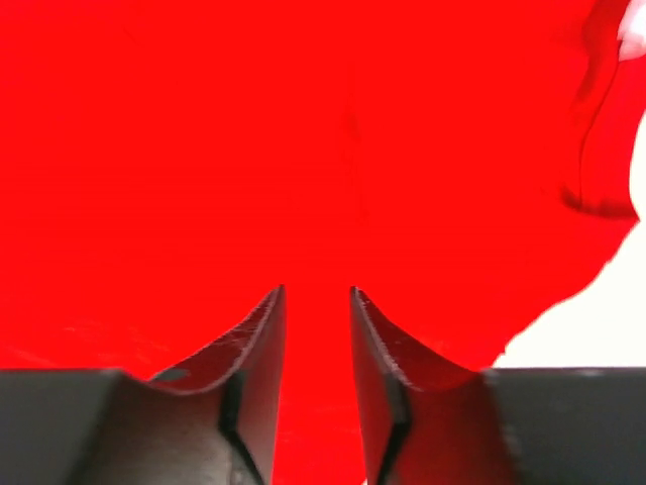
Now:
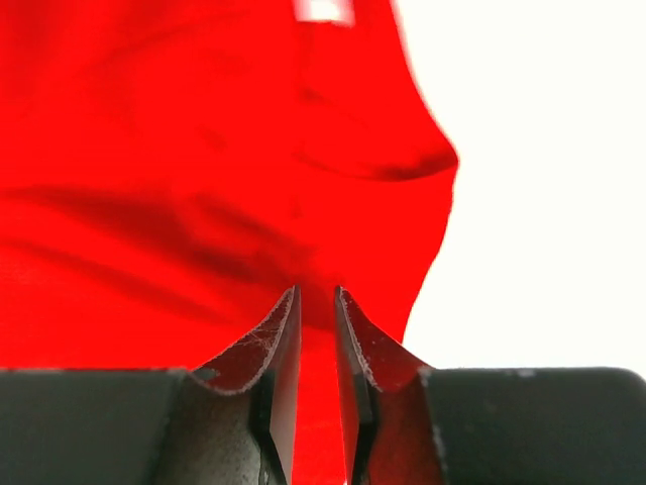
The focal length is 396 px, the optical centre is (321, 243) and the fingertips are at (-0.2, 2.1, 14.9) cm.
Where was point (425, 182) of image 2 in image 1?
[599, 223]
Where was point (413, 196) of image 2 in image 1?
[581, 232]
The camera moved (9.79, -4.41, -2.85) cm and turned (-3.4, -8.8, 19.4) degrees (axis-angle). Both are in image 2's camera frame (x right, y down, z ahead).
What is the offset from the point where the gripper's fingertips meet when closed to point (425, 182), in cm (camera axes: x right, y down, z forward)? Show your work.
Same point in image 1: (599, 223)
Lens distortion: small
Corrected for the turn = (599, 223) rotated by (3.4, 8.8, -19.4) degrees = (674, 80)
Shift in x = 674 − 425 = 249 px
Pixels from centre = 674 − 321 = 353 px
Depth = (focal length × move right − pixels from centre × move ahead) ÷ shift = (396 × 9.79 − 353 × (-2.85)) ÷ 249 = (3876.84 − (-1006.05)) ÷ 249 = 4882.89 ÷ 249 = 19.6 cm
Right of the camera = (x − centre x) × depth ÷ focal length = (425 − 321) × 19.6 ÷ 396 = 5.1 cm
Down from the camera = (y − centre y) × depth ÷ focal length = (182 − 243) × 19.6 ÷ 396 = -3.0 cm
From the fingertips = (right, down, depth) − fingertips = (5.1, -3.0, 19.6) − (-0.2, 2.1, 14.9) = (5.3, -5.1, 4.7) cm
Would the fingertips close on that exact spot? no
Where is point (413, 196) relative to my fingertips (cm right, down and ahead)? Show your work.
Same point in image 1: (581, 232)
Lens distortion: small
Corrected for the turn = (581, 232) rotated by (3.4, 8.8, -19.4) degrees = (655, 97)
Shift in x = 655 − 413 = 242 px
Pixels from centre = 655 − 321 = 334 px
Depth = (focal length × move right − pixels from centre × move ahead) ÷ shift = (396 × 9.79 − 334 × (-2.85)) ÷ 242 = (3876.84 − (-951.9)) ÷ 242 = 4828.74 ÷ 242 = 20.0 cm
Right of the camera = (x − centre x) × depth ÷ focal length = (413 − 321) × 20.0 ÷ 396 = 4.6 cm
Down from the camera = (y − centre y) × depth ÷ focal length = (196 − 243) × 20.0 ÷ 396 = -2.4 cm
From the fingertips = (right, down, depth) − fingertips = (4.6, -2.4, 20.0) − (-0.2, 2.1, 14.9) = (4.8, -4.5, 5.1) cm
Would the fingertips close on that exact spot? no
